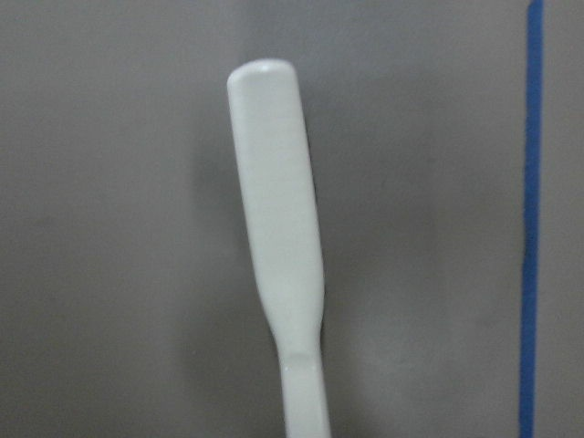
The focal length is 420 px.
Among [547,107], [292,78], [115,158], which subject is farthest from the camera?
[115,158]

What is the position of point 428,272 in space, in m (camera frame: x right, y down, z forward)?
(0.091, 0.037, 0.283)

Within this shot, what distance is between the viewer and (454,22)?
0.881 ft

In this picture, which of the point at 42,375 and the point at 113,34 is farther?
the point at 42,375

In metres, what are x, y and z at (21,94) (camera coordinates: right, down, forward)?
(-0.192, -0.087, 0.297)

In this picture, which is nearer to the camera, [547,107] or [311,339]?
[311,339]

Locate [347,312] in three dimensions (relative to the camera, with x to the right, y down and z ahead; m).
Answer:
(0.037, 0.065, 0.290)

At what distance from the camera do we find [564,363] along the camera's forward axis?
0.918ft

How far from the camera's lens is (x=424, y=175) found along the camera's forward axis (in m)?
0.278

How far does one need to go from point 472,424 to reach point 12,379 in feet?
1.099

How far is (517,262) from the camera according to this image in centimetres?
27.7

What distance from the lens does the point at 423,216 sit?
0.280 meters

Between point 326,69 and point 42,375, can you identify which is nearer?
point 326,69

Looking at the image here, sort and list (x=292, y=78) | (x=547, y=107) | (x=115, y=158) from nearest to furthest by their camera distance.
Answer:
(x=292, y=78), (x=547, y=107), (x=115, y=158)

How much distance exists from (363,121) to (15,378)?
31.6 cm

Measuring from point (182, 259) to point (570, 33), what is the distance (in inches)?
11.54

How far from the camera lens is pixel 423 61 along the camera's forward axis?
0.893 ft

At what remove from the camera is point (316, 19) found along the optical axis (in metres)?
0.275

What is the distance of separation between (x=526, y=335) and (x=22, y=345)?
0.359 meters

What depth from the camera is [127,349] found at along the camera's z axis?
0.306m

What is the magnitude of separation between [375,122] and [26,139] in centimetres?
24.5

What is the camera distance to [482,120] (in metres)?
0.272

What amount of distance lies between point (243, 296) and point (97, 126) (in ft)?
0.513
